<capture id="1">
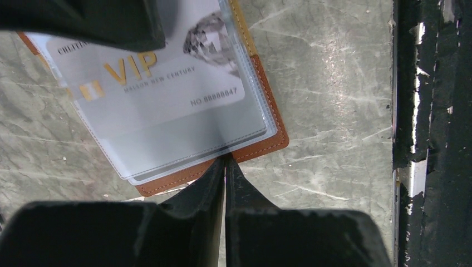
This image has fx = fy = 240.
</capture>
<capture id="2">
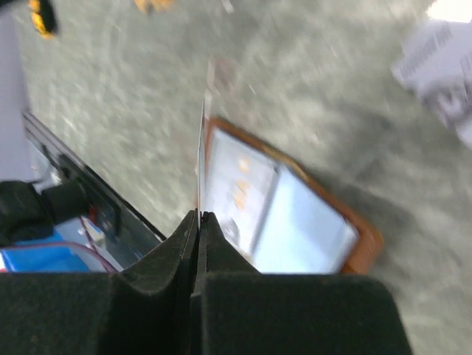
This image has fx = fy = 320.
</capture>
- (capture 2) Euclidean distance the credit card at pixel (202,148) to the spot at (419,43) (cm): 17.4
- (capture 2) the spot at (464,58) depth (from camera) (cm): 14.8
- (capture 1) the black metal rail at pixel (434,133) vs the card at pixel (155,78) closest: card
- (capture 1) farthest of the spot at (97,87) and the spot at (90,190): spot at (90,190)
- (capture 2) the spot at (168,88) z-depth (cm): 29.7
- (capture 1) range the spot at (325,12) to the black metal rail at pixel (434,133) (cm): 10.0
